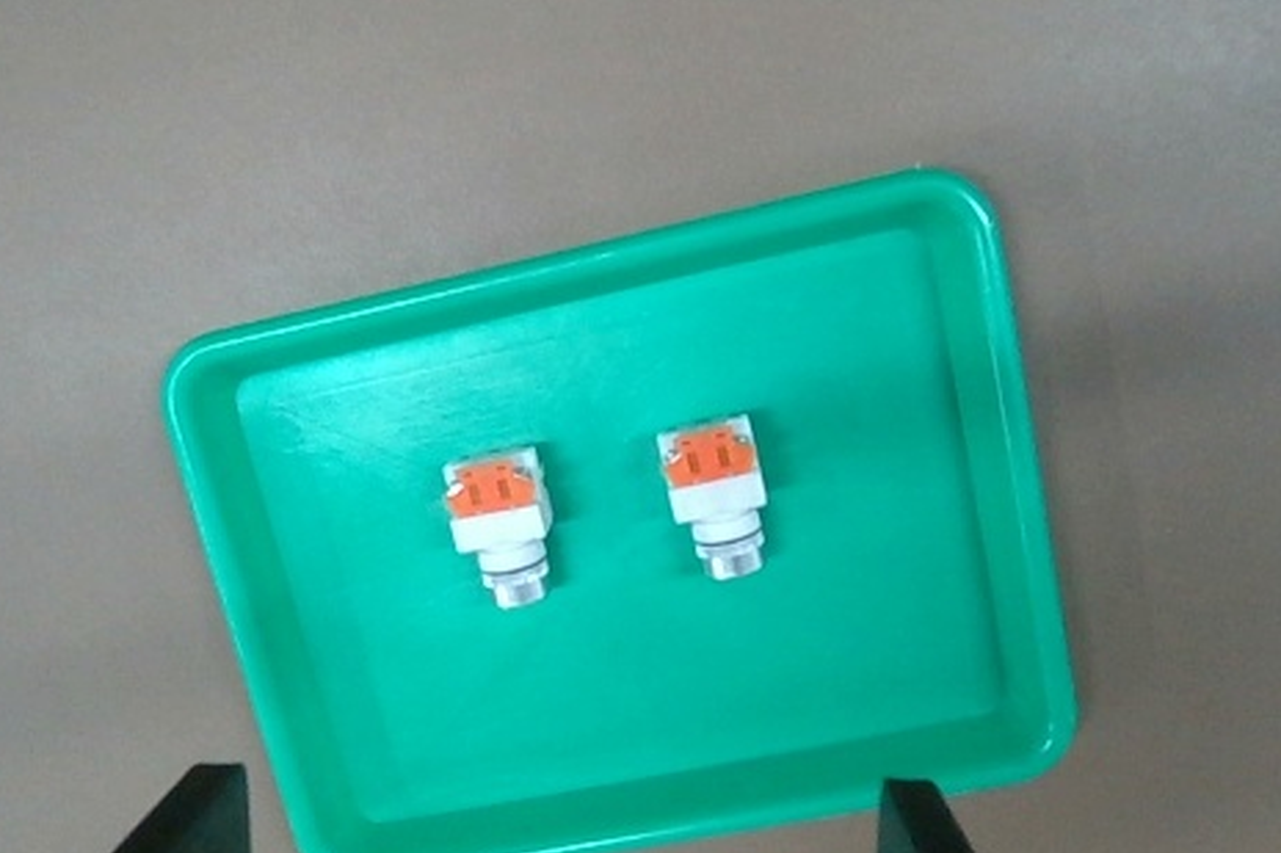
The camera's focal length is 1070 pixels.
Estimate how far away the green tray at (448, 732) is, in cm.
43.5
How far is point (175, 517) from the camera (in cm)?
46.4
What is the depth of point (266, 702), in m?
0.454
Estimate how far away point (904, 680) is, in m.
0.461
